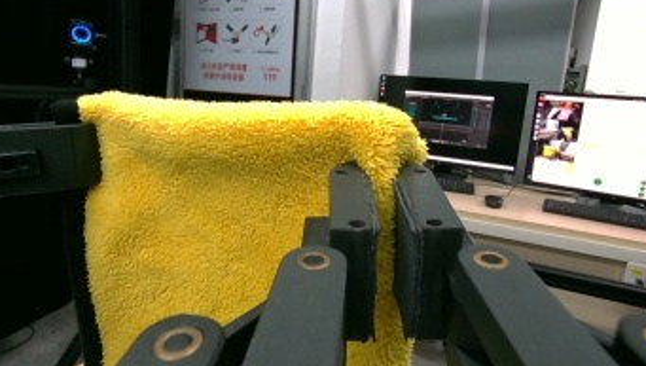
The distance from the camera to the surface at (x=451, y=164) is 6 ft.
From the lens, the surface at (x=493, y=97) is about 5 ft away.
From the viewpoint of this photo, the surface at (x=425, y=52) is 6 ft away.
